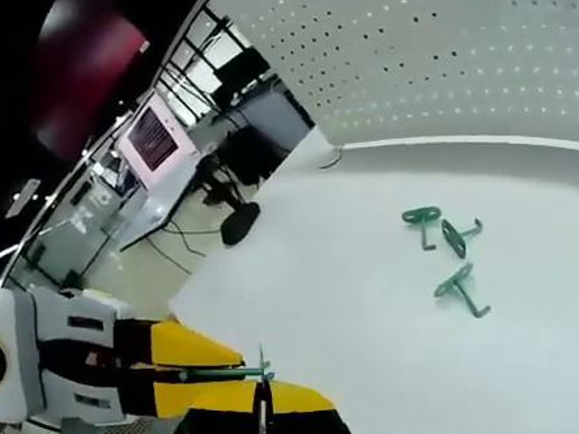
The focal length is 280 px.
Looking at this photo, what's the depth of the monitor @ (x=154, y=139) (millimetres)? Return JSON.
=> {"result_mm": 740}
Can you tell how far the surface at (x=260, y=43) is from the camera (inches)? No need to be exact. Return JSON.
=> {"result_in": 16}
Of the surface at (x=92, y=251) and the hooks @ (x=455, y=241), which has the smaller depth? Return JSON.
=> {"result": "hooks @ (x=455, y=241)"}
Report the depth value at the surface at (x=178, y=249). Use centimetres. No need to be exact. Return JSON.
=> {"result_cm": 304}
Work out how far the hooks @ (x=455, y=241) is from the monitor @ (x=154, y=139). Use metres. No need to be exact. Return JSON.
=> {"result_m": 0.80}
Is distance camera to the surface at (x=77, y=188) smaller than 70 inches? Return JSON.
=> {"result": false}
